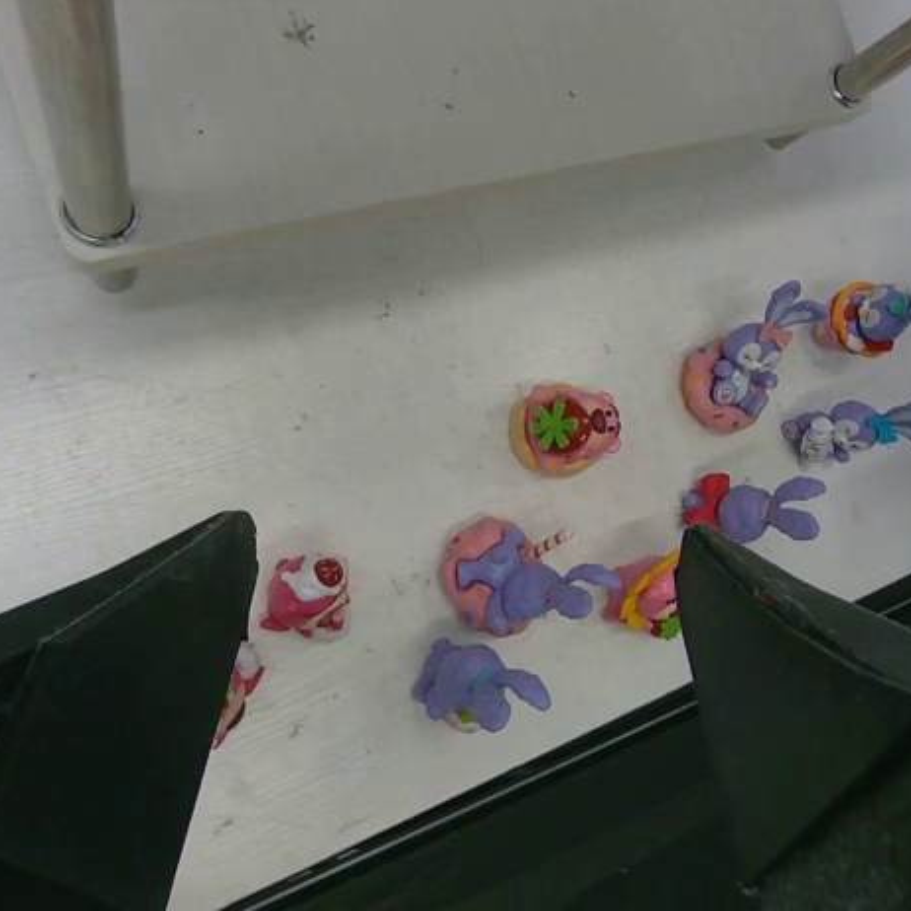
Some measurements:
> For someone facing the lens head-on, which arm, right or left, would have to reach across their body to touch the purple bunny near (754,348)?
right
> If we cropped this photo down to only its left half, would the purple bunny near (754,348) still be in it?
no
